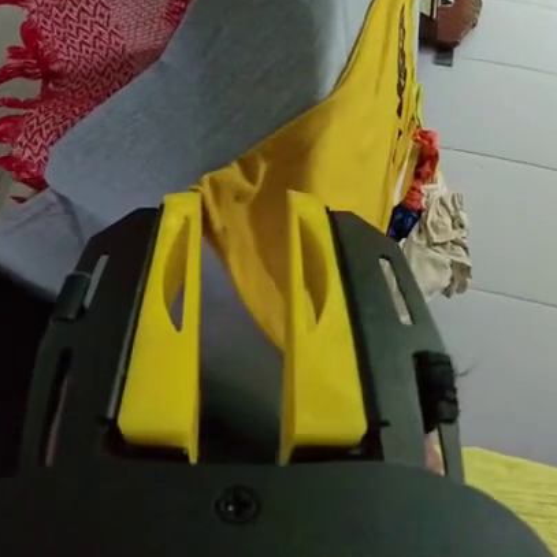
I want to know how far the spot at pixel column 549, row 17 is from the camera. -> 172.4 centimetres
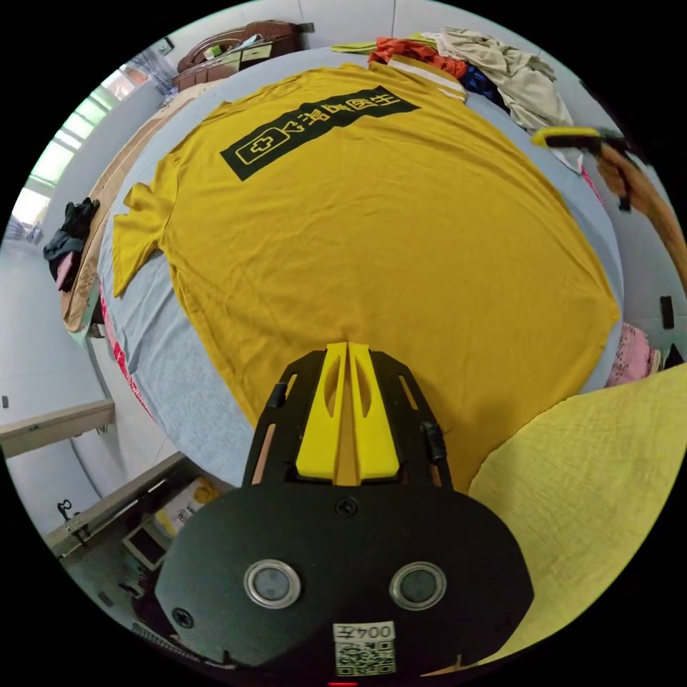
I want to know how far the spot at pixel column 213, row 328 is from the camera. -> 22.4 centimetres
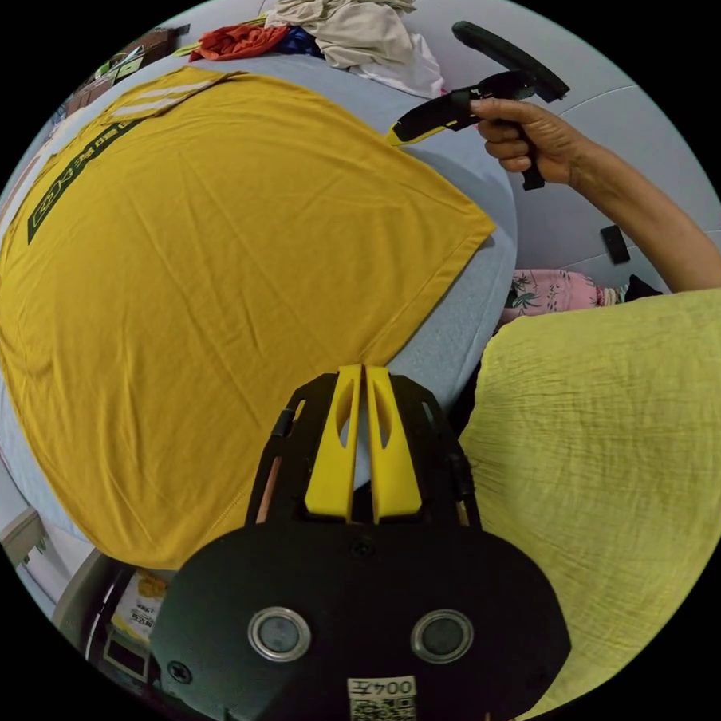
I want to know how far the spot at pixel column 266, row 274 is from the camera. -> 19.2 centimetres
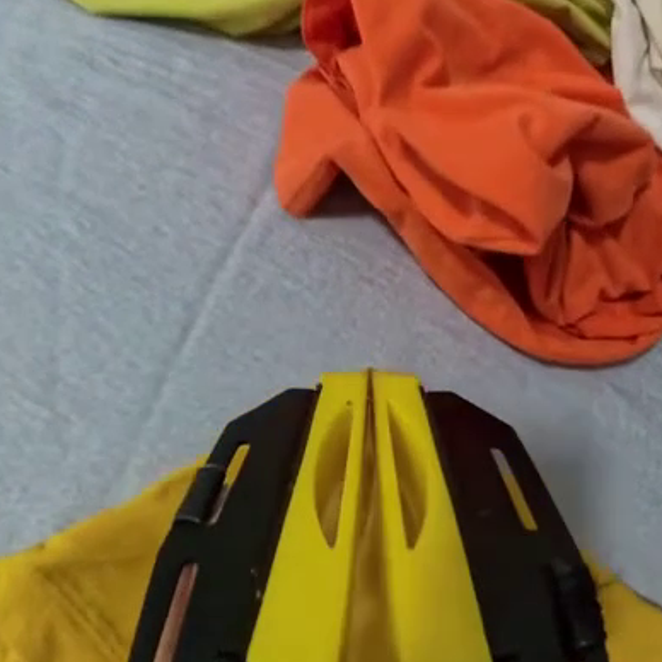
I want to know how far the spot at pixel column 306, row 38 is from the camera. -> 29.0 centimetres
